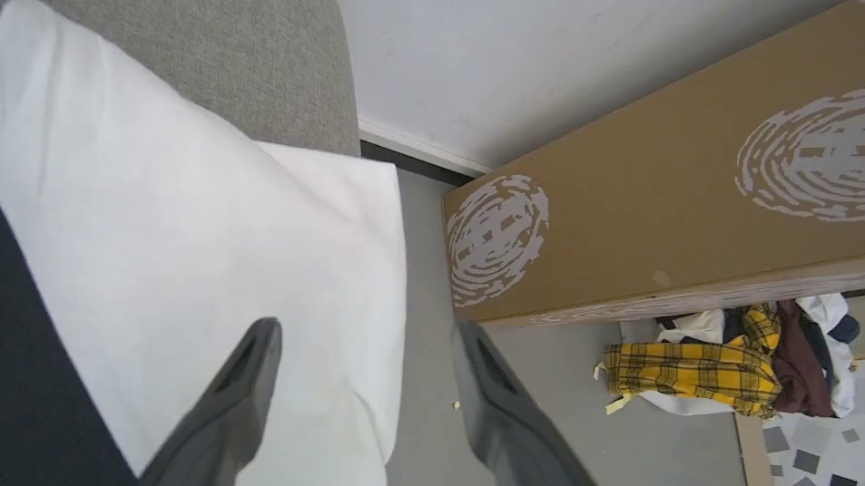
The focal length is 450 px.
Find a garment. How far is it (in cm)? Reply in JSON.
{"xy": [803, 396], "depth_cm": 86.3}
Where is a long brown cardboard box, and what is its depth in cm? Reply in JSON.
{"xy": [751, 190], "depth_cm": 46.2}
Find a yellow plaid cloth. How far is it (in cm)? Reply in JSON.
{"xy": [715, 372], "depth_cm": 86.5}
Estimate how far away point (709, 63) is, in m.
0.568
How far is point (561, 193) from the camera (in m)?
0.643
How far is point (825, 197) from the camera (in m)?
0.411
